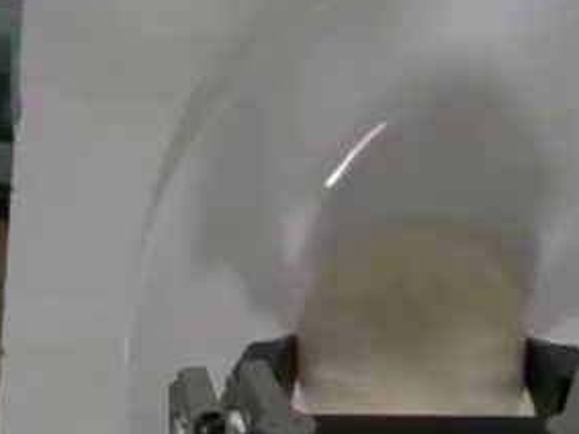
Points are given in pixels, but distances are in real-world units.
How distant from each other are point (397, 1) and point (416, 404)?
13.6 centimetres

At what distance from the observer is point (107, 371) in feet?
0.854

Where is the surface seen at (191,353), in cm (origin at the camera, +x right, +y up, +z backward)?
(-3.3, -4.8, -24.5)

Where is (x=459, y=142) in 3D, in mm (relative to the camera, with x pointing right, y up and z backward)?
(61, 26, -231)

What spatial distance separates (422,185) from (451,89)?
3.5cm

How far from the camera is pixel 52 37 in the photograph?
261 millimetres

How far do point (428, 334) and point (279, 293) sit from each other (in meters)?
0.055

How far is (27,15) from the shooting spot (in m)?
0.262

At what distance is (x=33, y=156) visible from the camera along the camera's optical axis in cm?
26.3

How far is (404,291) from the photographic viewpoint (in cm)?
23.3

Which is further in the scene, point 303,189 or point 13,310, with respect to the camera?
point 13,310

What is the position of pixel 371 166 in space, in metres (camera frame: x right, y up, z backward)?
(0.030, 0.018, -0.236)

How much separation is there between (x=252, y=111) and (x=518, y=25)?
3.77 inches

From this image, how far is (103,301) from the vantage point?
0.853 ft

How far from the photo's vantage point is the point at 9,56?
80.0 centimetres

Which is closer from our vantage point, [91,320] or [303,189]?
[303,189]

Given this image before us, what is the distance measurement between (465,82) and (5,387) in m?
0.203

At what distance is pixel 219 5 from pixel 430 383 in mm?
155

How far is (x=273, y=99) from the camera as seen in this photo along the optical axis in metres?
0.230

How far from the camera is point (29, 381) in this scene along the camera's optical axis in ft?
0.871
